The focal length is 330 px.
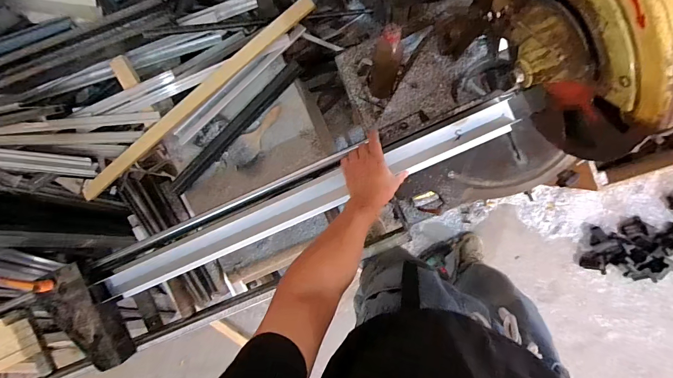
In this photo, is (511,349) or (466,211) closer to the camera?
(511,349)

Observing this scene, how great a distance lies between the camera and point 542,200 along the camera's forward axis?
1.35 meters

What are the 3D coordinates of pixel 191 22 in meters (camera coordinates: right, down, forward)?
(-0.380, -0.438, 0.865)

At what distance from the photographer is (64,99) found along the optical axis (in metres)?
0.85

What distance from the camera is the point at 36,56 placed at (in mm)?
790

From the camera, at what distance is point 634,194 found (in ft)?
4.50

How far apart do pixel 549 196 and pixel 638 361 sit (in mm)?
810

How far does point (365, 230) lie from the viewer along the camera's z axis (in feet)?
1.84

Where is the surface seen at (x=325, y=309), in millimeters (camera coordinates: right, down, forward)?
(-15, 157, 428)

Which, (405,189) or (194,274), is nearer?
(405,189)

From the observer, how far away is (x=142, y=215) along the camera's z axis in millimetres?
1385

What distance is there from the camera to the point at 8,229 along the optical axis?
3.645ft

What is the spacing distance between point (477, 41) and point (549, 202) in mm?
953

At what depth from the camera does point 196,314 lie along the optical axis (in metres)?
0.83

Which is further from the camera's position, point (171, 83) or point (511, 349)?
point (171, 83)

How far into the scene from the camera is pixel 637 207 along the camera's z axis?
1.37 meters

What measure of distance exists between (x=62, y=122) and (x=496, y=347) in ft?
3.71

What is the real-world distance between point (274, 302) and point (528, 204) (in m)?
1.29

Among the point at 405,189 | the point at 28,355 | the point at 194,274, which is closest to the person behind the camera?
the point at 405,189

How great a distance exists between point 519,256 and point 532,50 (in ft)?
3.90

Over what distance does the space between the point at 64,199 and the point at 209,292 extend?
24.52 inches

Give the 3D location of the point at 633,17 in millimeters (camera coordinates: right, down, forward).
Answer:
(280, -161, 310)

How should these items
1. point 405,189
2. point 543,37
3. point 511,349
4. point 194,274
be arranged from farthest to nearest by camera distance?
1. point 194,274
2. point 405,189
3. point 511,349
4. point 543,37
